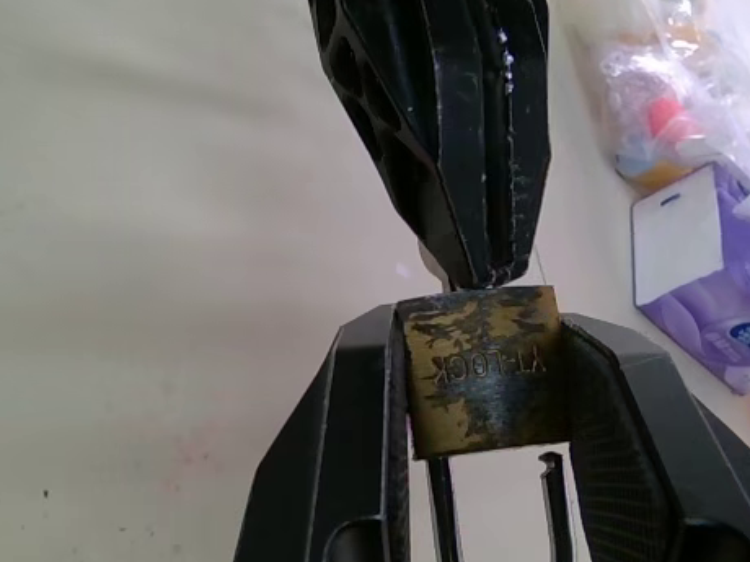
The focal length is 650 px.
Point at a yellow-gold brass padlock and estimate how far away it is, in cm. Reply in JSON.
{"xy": [486, 365], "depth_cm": 9.2}
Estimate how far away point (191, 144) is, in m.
0.197
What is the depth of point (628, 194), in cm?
41.0
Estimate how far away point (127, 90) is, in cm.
19.0
